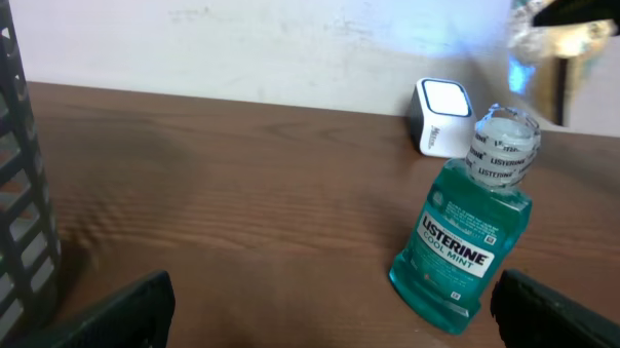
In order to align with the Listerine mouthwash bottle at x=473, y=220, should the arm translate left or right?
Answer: Right
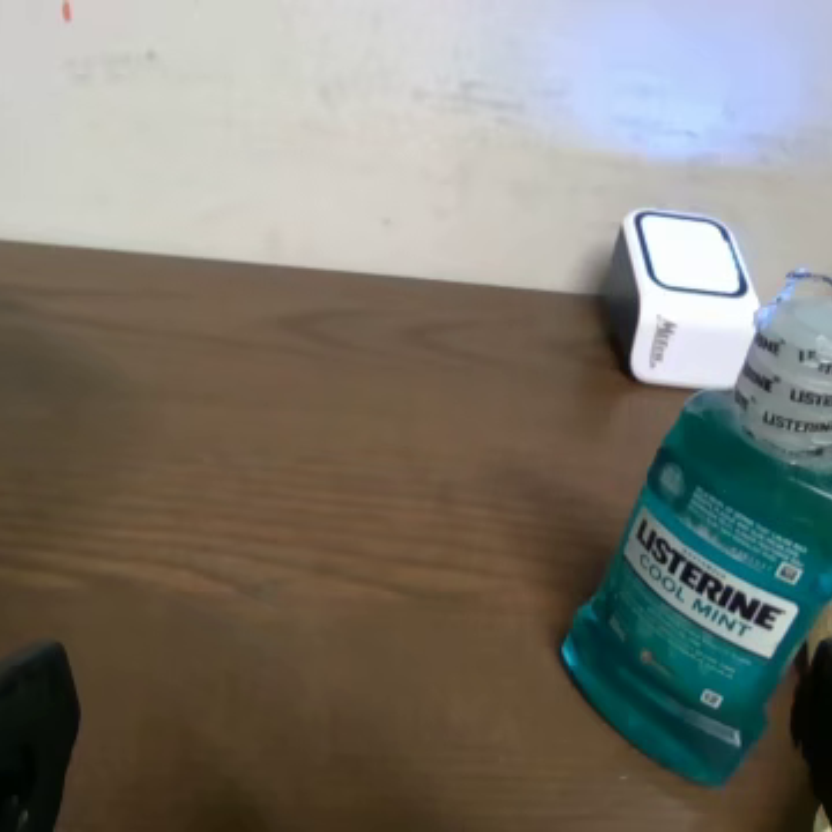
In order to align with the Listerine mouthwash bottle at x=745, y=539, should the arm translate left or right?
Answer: Right
